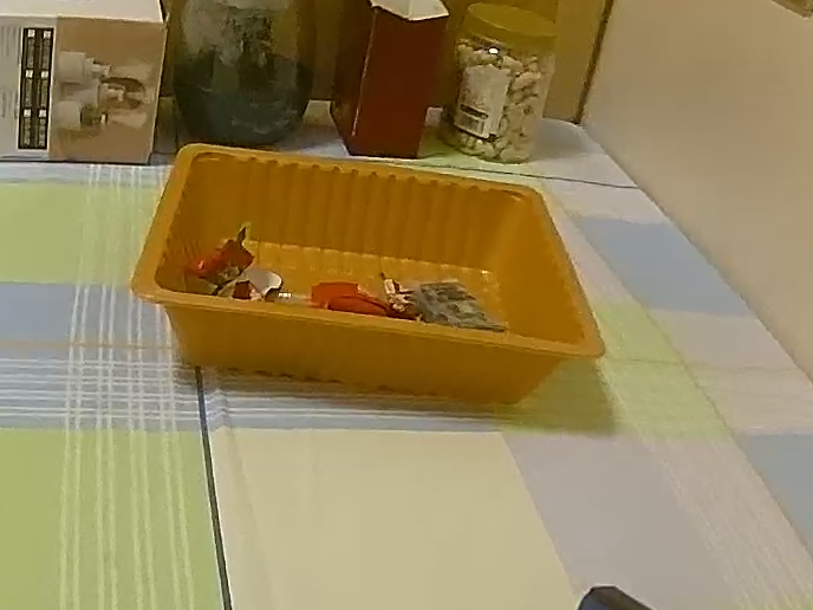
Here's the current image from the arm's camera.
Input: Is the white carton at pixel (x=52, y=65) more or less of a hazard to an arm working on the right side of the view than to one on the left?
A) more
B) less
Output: B
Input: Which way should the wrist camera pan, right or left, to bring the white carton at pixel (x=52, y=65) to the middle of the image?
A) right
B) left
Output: B
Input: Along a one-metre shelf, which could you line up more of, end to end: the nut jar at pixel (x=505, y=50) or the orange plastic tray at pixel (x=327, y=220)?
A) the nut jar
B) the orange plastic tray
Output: A
